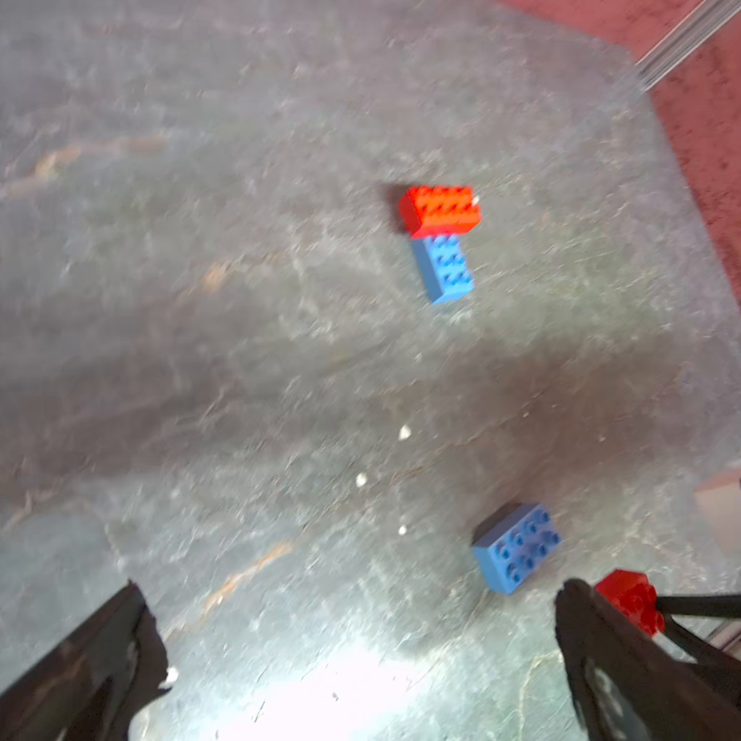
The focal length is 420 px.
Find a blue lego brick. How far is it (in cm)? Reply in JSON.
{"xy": [515, 546], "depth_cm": 29.5}
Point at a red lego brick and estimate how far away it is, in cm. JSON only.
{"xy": [438, 209], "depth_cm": 33.2}
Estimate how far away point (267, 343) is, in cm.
28.1
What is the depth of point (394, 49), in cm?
42.4
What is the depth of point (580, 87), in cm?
57.0
